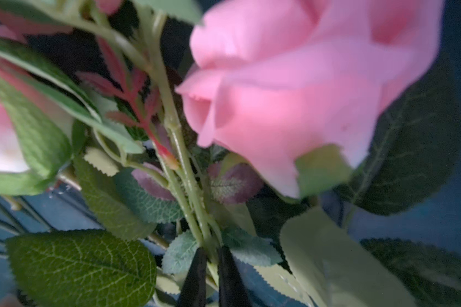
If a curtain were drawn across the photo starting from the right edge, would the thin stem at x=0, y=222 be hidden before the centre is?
no
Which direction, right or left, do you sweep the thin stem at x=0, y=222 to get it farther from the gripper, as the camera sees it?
left
